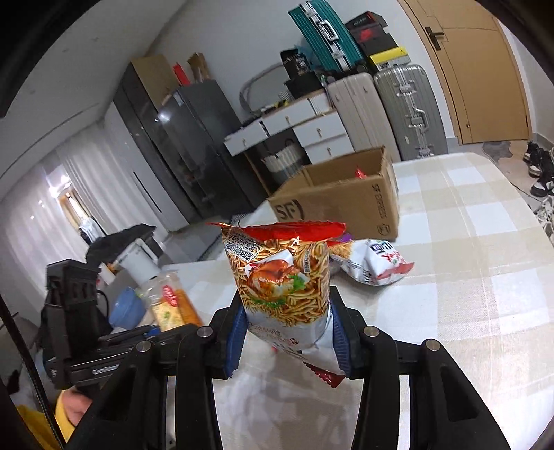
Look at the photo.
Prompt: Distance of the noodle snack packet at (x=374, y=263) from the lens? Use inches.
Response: Around 9.0in.

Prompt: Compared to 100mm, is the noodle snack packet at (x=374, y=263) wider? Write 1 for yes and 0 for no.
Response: 0

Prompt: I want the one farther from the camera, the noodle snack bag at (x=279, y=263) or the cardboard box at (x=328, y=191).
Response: The cardboard box.

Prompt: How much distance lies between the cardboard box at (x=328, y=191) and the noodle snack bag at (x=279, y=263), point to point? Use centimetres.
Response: Around 25.6cm.

